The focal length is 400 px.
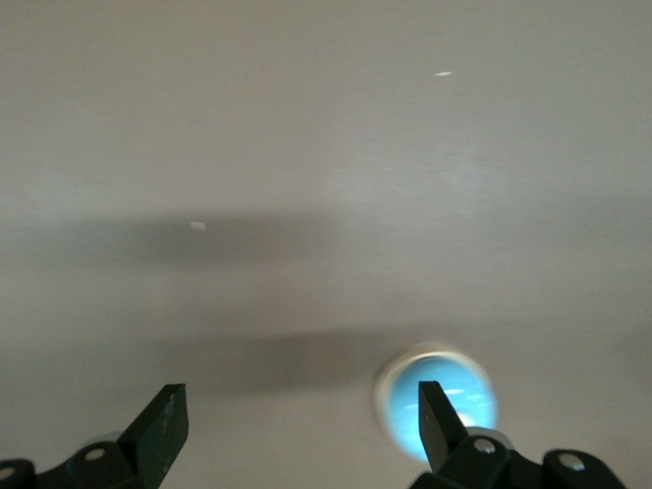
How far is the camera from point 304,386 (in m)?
0.238

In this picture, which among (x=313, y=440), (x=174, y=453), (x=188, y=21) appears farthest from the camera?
(x=313, y=440)

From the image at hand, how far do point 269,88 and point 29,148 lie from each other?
141 mm

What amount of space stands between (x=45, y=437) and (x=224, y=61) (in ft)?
0.812

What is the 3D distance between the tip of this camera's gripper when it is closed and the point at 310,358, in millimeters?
73

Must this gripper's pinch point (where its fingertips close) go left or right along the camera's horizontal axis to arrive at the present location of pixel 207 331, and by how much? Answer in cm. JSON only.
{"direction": "left", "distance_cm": 6.1}

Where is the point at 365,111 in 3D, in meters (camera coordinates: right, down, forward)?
(0.021, -0.077, 0.226)

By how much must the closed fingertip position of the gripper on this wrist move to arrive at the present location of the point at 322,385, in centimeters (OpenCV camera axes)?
(0.7, 2.5, 7.5)

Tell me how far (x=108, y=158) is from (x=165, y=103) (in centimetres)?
4.6

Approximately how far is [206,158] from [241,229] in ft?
0.149

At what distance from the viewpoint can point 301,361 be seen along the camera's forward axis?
0.237 metres

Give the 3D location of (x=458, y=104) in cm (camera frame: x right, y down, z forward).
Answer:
(7.5, -8.2, 22.7)

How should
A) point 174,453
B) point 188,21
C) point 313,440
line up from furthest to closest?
point 313,440 > point 188,21 > point 174,453

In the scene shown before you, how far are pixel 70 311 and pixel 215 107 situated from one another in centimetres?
14.7

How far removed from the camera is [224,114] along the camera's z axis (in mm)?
224

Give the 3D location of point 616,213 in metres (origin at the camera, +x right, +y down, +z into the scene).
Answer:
(0.173, -0.020, 0.234)

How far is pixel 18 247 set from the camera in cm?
22.7

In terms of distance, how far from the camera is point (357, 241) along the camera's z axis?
232 millimetres

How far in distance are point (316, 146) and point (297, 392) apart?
147 mm

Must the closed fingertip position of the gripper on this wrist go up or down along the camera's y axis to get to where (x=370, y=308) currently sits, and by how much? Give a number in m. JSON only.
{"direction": "up", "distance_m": 0.023}

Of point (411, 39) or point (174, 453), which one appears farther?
point (411, 39)

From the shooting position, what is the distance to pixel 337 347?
237 millimetres

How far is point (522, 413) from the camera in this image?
243mm

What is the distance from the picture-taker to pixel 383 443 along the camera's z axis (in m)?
0.242

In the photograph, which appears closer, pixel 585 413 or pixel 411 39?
pixel 411 39

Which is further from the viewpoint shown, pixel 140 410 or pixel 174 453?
pixel 140 410

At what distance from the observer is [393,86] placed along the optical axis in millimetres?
225
